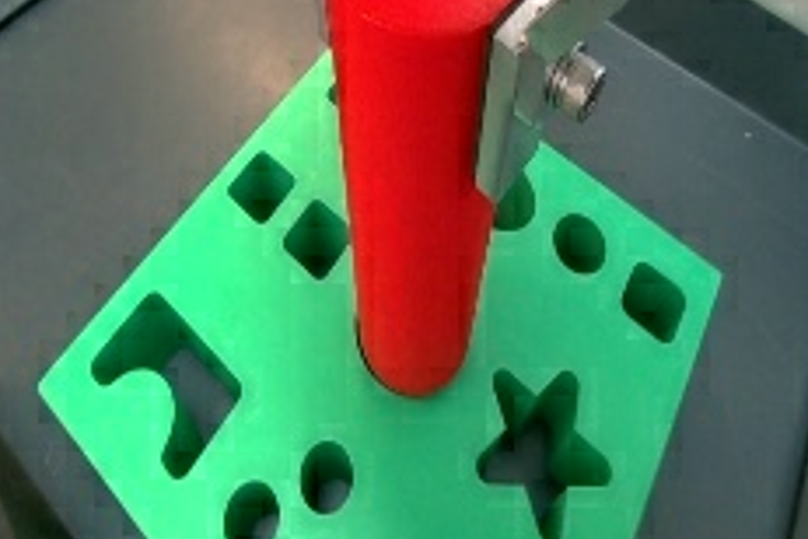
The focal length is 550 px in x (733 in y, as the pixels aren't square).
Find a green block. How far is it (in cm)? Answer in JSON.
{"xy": [589, 327], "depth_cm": 25.5}
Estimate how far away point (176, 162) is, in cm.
35.0
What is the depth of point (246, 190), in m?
0.298
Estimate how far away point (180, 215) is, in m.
0.334
